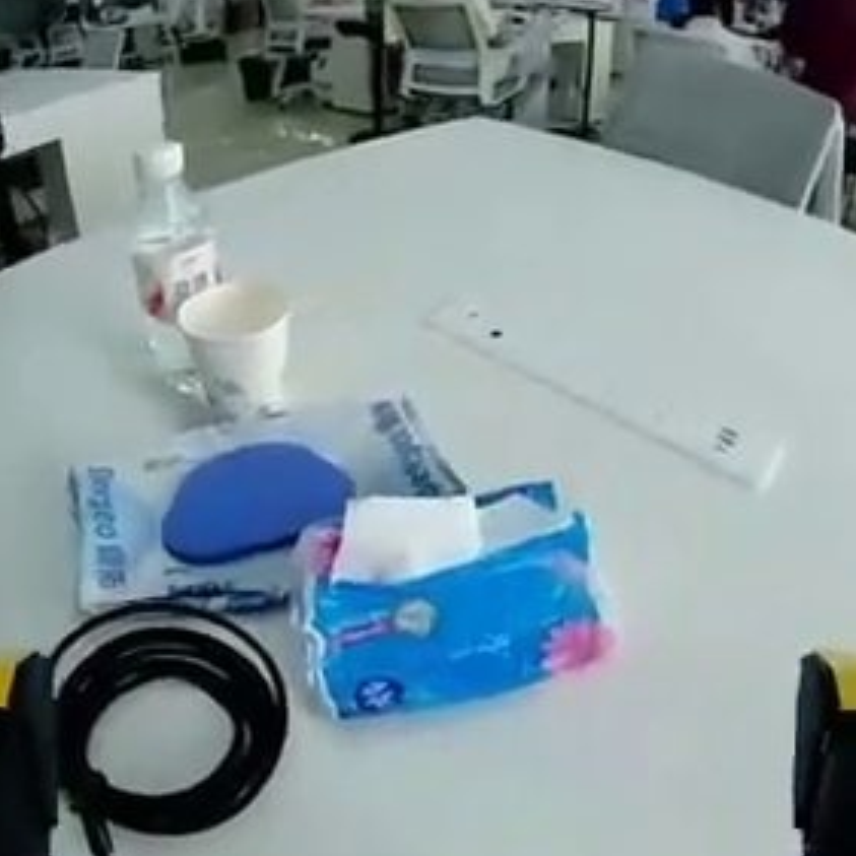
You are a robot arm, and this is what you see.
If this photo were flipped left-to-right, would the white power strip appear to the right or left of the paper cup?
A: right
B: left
B
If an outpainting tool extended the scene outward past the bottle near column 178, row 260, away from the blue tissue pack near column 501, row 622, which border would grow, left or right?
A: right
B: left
B
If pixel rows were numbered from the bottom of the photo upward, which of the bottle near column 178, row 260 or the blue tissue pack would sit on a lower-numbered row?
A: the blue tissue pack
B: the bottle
A
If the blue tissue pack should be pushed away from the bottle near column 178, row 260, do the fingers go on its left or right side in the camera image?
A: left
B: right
A
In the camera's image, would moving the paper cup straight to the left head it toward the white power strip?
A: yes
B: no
B
